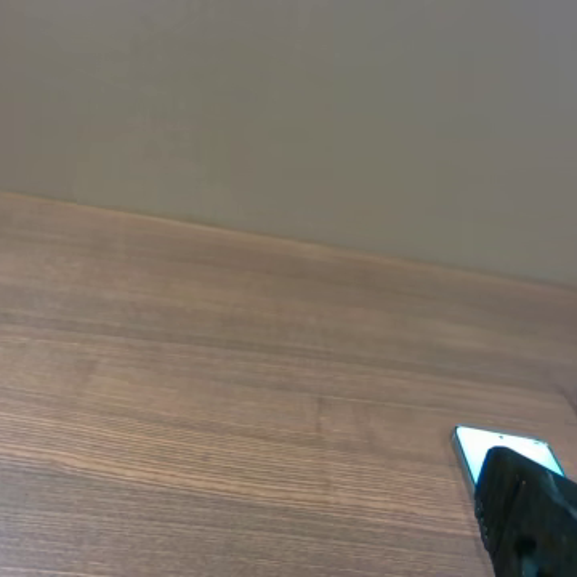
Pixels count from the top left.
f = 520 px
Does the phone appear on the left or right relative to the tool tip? right
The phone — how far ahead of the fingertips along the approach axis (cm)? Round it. 21 centimetres
